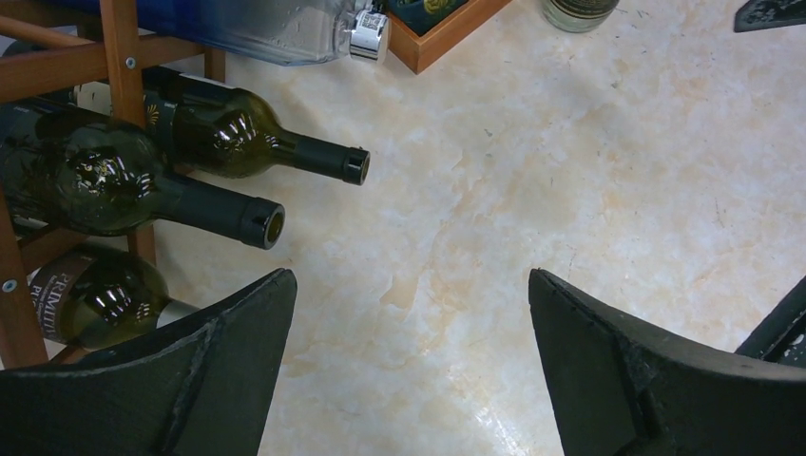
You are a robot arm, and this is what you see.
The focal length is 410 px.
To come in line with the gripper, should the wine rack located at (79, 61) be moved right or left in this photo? right
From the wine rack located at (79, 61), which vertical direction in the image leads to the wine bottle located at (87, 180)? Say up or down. down
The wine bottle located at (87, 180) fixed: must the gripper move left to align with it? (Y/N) Y
